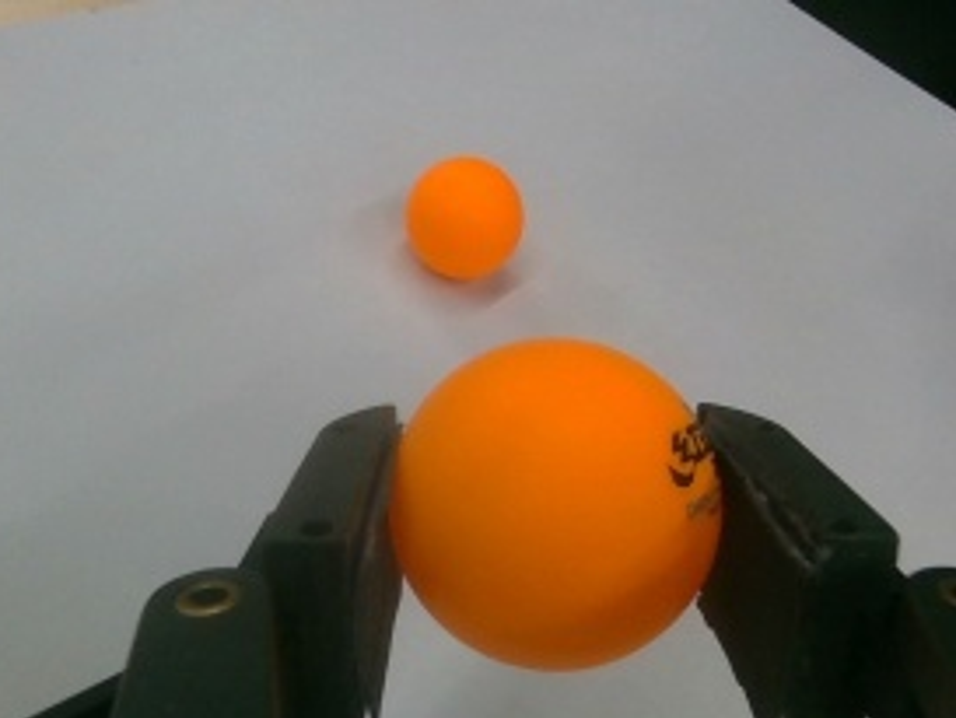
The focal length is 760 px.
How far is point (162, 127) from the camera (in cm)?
27.4
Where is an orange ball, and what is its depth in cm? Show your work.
Location: (463, 208)
Edges: (465, 159), (465, 278)
Span in pixels = 278 − 159 = 119 px
Real span ≈ 3.8 cm
Depth = focal length × real span ÷ span in pixels = 760 × 3.8 ÷ 119 = 24.3 cm
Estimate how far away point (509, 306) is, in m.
0.267
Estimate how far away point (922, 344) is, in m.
0.316
